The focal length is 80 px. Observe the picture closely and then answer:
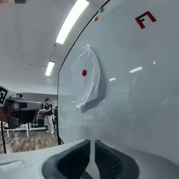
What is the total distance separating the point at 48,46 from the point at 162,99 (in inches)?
154.99

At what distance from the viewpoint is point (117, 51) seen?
0.217 metres

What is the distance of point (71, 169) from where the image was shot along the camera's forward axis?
0.051 m

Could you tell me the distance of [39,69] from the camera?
4202 millimetres

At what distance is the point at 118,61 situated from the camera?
21.0 cm

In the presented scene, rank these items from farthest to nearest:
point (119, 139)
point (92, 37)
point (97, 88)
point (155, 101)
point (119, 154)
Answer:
point (92, 37), point (97, 88), point (119, 139), point (155, 101), point (119, 154)

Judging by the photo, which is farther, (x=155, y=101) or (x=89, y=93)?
(x=89, y=93)

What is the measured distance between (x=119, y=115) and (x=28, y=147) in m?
3.123

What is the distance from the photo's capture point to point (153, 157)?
3.31 inches

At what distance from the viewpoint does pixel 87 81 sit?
1.102 ft

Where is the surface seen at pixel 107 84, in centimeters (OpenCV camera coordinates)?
(5.5, -1.5, 23.7)

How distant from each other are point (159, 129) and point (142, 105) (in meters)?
0.059

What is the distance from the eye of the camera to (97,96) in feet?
0.878

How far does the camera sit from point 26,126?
269.7 cm

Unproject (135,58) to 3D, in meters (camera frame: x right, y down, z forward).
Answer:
(0.111, -0.079, 0.167)

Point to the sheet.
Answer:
(88,82)

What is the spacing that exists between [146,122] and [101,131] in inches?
5.91

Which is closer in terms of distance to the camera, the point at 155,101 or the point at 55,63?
the point at 155,101
